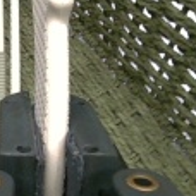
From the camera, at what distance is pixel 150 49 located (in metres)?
0.213

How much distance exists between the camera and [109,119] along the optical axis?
0.237m

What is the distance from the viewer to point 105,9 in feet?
0.760

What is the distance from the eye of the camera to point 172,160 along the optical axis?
8.96 inches

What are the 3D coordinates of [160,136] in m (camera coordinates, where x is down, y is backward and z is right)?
(0.023, -0.235, 0.035)

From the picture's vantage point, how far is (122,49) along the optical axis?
238 mm

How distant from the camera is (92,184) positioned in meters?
0.075

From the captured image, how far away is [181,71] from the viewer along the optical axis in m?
0.201

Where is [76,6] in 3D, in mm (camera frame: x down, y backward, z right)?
(-63, -260, -16)

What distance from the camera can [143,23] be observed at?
20.7cm

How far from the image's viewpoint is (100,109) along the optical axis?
24.0cm
